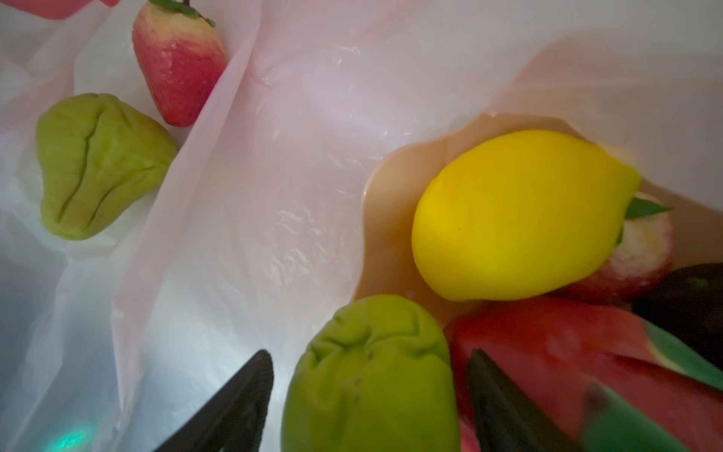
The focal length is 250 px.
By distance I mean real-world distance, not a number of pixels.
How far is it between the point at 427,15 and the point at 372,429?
0.725 feet

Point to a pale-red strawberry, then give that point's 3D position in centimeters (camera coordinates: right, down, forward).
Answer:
[644,251], at (11.8, 1.2, 10.7)

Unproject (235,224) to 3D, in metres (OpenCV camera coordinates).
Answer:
(-0.102, 0.003, 0.195)

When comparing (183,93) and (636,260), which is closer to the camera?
(636,260)

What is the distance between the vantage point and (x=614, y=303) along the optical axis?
117mm

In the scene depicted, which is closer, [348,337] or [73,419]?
[348,337]

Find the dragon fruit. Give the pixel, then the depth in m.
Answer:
[548, 336], 0.097 m

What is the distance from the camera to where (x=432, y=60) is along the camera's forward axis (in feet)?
0.580

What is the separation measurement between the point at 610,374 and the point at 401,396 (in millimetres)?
71

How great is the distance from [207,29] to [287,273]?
6.54 inches

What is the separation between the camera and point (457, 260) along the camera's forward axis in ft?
0.343

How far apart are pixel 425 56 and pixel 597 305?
0.552 ft

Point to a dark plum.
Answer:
(688, 298)

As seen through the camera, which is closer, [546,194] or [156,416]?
[546,194]

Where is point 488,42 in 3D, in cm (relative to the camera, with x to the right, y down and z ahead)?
(8.2, -11.3, 17.1)

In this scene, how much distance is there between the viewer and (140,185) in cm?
17.8

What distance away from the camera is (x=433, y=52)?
0.579ft

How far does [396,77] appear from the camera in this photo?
180 mm

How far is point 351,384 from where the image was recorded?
0.077 metres

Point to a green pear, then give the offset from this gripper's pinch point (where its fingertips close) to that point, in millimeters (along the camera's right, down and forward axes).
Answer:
[371, 390], offset (2, -4, -20)

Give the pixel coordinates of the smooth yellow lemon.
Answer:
[516, 215]

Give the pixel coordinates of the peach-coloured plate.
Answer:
(390, 183)

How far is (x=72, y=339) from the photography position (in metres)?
0.226
